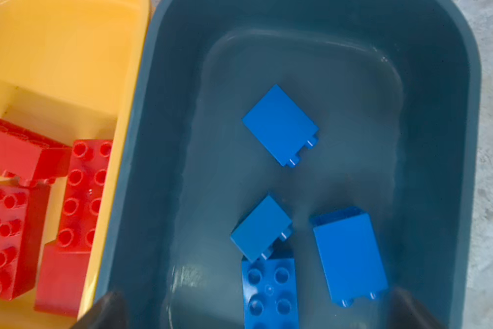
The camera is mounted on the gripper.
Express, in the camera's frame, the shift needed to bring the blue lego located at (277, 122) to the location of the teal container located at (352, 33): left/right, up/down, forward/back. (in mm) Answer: right: 50mm, then up: 54mm, then forward: 9mm
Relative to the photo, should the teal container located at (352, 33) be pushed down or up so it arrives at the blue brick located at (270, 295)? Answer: down
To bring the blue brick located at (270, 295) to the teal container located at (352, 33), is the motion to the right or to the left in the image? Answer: right
